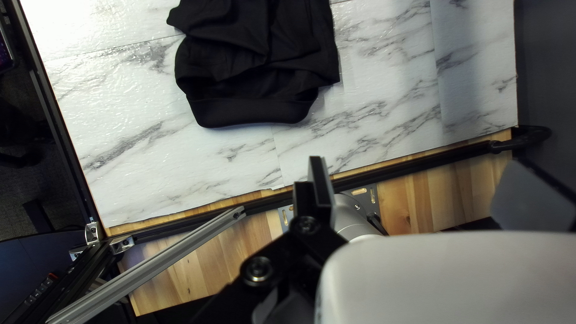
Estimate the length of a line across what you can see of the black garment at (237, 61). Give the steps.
Actual size ≈ 25.1 cm
Edges: (175, 65), (337, 56)
Apparent size = √((337 − 175)² + (65 − 56)²) = 162 px
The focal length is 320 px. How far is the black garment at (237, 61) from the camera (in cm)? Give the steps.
Distance from the camera = focal length × actual size ÷ apparent size = 320 × 25.1 ÷ 162 = 49.6 cm
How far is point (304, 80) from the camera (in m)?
0.488
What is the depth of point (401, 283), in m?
0.066
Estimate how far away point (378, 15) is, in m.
0.523
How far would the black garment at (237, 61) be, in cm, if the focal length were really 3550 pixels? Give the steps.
Distance from the camera = focal length × actual size ÷ apparent size = 3550 × 25.1 ÷ 162 = 550.0 cm
